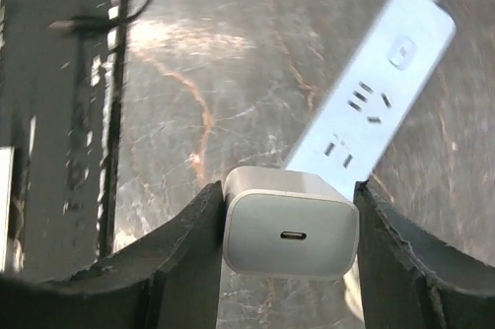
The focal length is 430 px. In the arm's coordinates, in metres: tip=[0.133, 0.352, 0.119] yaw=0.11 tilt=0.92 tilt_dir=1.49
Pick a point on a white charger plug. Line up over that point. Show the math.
White charger plug: pixel (291, 231)
Going straight down, the gripper lands at: (292, 192)
Error right in the image ≈ -0.005 m
Error up in the image ≈ -0.010 m
Image right, in the arm's axes = (cos(yaw), sin(yaw)) = (cos(0.11), sin(0.11)) = (0.994, 0.110)
Image up, in the arm's axes = (-sin(yaw), cos(yaw)) = (-0.110, 0.994)
Move = error right × image right + error up × image up = -0.005 × (0.994, 0.110) + (-0.010) × (-0.110, 0.994) = (-0.004, -0.010) m
New position = tip + move = (0.133, 0.352) + (-0.004, -0.010) = (0.129, 0.342) m
Distance to move = √((-0.004)² + (-0.010)²) = 0.011 m
Lined up before the move (within 0.02 m)? 0.011 < 0.02, so yes
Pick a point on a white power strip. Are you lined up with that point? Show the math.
White power strip: pixel (352, 128)
Going straight down, the gripper lands at: (292, 192)
Error right in the image ≈ 0.054 m
Error up in the image ≈ 0.027 m
Image right, in the arm's axes = (cos(yaw), sin(yaw)) = (cos(0.11), sin(0.11)) = (0.994, 0.110)
Image up, in the arm's axes = (-sin(yaw), cos(yaw)) = (-0.110, 0.994)
Move = error right × image right + error up × image up = 0.054 × (0.994, 0.110) + 0.027 × (-0.110, 0.994) = (0.051, 0.033) m
New position = tip + move = (0.133, 0.352) + (0.051, 0.033) = (0.184, 0.385) m
Distance to move = √(0.051² + 0.033²) = 0.061 m
Lined up (within 0.02 m)? 0.061 ≥ 0.02, so no
